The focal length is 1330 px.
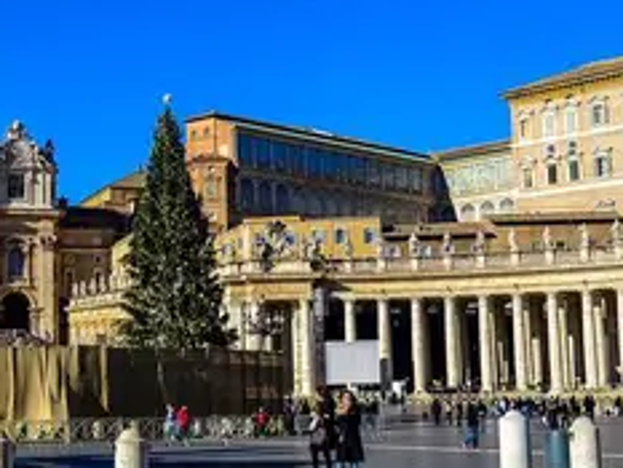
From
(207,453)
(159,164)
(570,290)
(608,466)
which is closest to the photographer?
(608,466)

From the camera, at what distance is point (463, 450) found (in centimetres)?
3095

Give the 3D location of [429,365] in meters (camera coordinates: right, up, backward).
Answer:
(6.69, -7.53, -77.74)

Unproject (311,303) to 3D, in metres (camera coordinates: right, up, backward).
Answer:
(-0.04, -3.61, -69.35)

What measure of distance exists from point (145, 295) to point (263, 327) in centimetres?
525

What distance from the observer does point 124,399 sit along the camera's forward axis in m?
35.7

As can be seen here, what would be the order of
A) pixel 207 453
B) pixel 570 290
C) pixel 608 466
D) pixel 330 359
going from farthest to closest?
1. pixel 570 290
2. pixel 330 359
3. pixel 207 453
4. pixel 608 466

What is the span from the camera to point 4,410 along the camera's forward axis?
109 ft

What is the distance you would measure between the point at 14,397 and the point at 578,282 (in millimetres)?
40215

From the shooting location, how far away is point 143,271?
2080 inches

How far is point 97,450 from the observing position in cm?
3089

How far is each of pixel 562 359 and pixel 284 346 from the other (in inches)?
565

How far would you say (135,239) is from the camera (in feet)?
176

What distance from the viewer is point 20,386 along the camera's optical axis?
1313 inches

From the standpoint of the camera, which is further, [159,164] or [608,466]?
[159,164]

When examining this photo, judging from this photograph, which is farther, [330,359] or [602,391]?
[602,391]

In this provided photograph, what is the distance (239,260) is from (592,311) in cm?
1824

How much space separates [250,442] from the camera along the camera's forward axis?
36.5m

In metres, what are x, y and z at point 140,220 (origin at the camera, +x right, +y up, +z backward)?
(-6.98, 0.54, -53.76)

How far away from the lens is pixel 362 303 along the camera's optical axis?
72143 mm

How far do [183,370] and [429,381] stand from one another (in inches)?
1555

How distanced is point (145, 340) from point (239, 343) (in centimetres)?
1426

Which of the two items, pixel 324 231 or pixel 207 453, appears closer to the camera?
pixel 207 453
